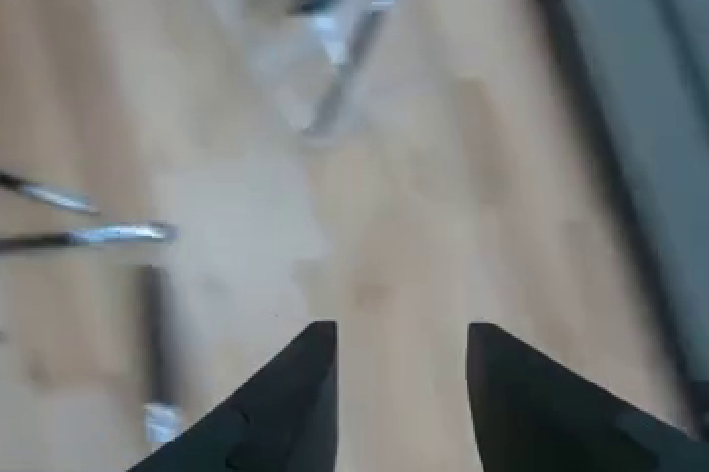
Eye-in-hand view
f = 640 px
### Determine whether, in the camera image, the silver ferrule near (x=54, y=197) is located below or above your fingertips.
The silver ferrule near (x=54, y=197) appears above the fingertips in the camera image.

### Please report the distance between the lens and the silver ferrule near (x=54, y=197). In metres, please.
The camera is 0.33 metres from the silver ferrule near (x=54, y=197).

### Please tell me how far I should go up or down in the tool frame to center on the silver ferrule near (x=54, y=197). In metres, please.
The up/down offset of the silver ferrule near (x=54, y=197) from the tool axis, in the gripper's frame, is 0.04 metres down.

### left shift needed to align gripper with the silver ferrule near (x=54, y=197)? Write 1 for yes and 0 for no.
1

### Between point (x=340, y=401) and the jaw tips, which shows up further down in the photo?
Point (x=340, y=401) is further down in the photo.

